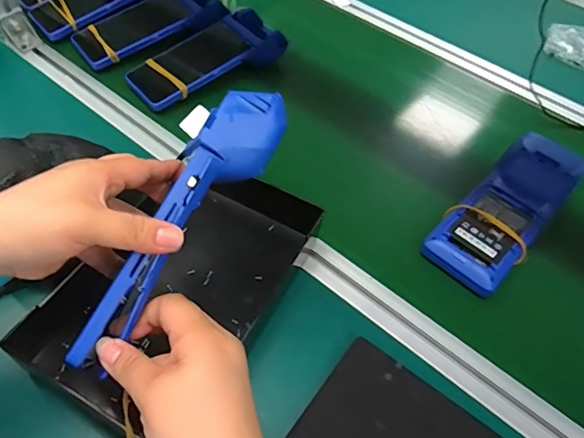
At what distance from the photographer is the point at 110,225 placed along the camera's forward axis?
283 mm

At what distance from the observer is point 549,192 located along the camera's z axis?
55.8 centimetres

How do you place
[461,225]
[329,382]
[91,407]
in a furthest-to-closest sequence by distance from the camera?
[461,225]
[329,382]
[91,407]

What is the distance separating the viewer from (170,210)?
308 millimetres

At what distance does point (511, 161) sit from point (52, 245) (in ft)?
1.614

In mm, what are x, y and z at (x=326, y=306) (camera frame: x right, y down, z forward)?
(32, 83, 457)

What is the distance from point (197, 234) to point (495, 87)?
1.623 ft

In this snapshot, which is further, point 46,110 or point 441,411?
point 46,110

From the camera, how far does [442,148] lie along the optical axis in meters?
0.755

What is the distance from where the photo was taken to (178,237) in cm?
29.7

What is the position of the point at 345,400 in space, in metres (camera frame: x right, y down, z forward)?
(0.044, 0.152, 0.404)

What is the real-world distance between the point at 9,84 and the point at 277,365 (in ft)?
1.792

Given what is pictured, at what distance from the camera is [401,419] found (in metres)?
0.400

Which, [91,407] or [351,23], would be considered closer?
[91,407]

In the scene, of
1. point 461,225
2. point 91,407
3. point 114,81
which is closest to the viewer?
point 91,407

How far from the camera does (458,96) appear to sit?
28.98 inches

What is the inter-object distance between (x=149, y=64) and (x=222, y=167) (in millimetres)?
388

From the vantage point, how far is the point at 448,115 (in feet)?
2.447

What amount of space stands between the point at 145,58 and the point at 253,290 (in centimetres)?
38.6

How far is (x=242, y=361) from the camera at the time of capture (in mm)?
287

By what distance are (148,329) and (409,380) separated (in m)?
0.233

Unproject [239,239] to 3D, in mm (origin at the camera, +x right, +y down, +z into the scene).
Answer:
(-54, 22, 492)

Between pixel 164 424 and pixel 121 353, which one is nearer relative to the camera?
pixel 164 424
